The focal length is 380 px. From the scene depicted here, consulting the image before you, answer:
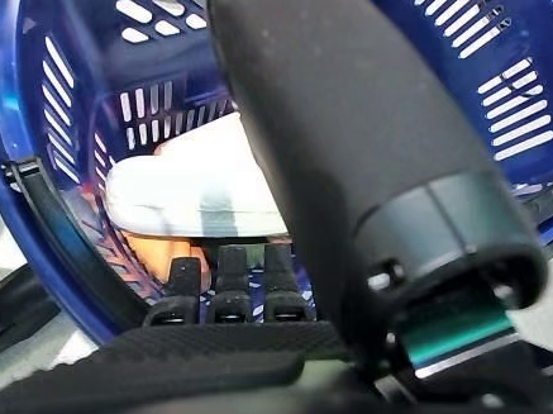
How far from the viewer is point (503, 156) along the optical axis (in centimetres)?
39.5

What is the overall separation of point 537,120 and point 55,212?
0.403 metres

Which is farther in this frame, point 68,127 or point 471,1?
point 471,1

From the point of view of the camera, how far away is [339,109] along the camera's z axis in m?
0.063

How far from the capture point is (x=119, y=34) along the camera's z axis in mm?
304

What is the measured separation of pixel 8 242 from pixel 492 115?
1.864 ft

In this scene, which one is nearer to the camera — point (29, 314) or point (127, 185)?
point (127, 185)

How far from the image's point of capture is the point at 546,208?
0.253m

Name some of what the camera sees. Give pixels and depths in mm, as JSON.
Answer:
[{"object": "basket", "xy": [62, 69], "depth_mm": 267}]

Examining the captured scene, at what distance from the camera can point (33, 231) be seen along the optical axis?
0.176m

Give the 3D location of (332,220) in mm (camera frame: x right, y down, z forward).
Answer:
(9, 2, 59)

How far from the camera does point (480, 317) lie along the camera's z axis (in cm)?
5.5

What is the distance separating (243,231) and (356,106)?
289 mm

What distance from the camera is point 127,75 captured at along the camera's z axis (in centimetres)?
34.7

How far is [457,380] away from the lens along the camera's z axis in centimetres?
5.4

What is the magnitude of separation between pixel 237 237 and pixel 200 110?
17.6cm

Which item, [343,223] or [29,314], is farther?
[29,314]

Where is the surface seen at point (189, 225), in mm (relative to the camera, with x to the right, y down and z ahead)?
(-75, 17, 329)
